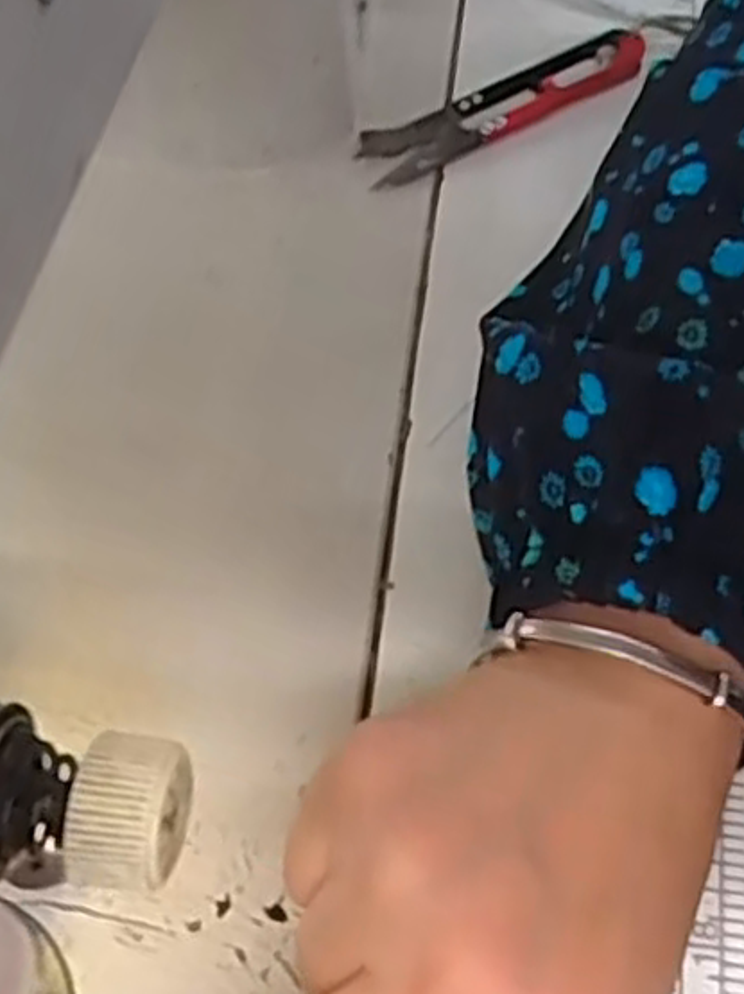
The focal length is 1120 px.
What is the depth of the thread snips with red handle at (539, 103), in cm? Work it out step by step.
Opposite edges: (358, 159), (645, 41)
True size ≈ 10.4 cm
Size in the image = √((645 − 358)² + (159 − 41)²) = 310 px
Distance = focal length × true size / size in the image = 1120 × 10.4 / 310 = 37.6 cm
